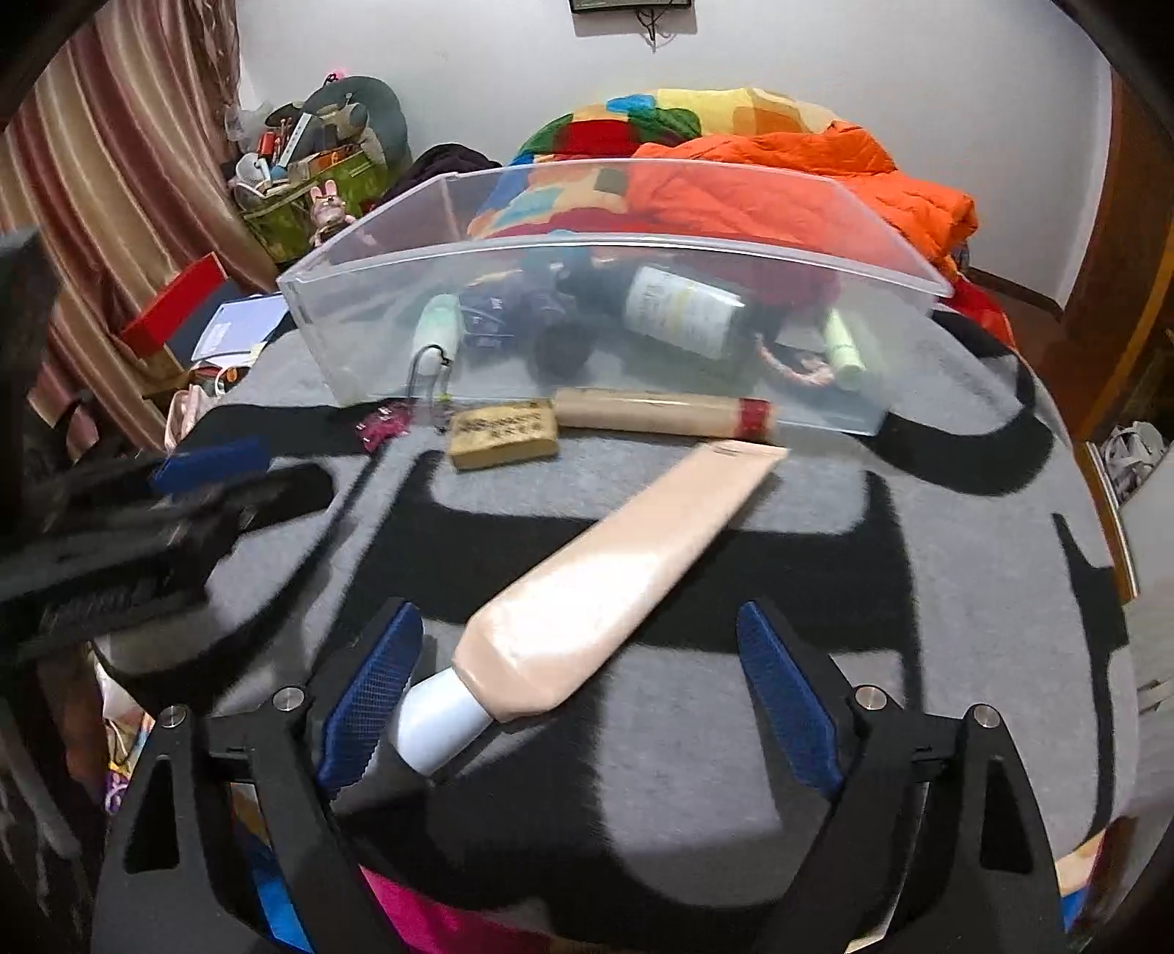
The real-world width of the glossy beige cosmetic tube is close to 3.1 centimeters.
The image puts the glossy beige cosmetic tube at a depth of 11.7 centimeters.
